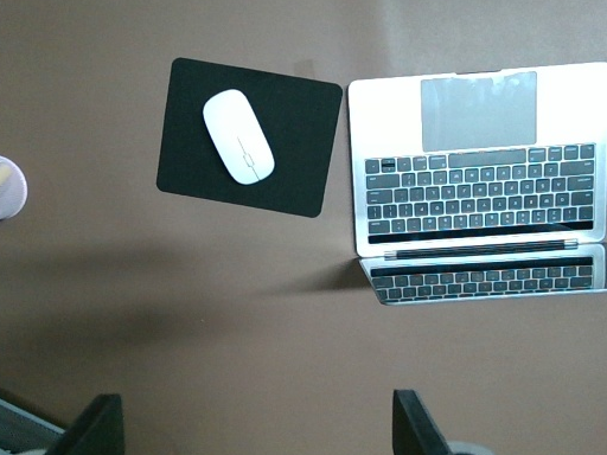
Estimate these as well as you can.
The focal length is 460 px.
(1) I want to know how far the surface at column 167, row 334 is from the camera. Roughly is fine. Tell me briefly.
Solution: It's about 0.59 metres away.
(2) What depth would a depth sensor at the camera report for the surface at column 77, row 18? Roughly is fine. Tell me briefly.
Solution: About 0.53 metres.
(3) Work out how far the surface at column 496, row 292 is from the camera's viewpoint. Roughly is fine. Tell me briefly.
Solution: About 0.41 metres.
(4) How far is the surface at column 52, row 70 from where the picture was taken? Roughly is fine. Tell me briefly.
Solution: Roughly 0.54 metres.
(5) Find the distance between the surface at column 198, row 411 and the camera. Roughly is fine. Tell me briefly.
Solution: It's 0.61 metres away.
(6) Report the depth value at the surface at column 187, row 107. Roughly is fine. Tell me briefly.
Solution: 0.55 metres from the camera.
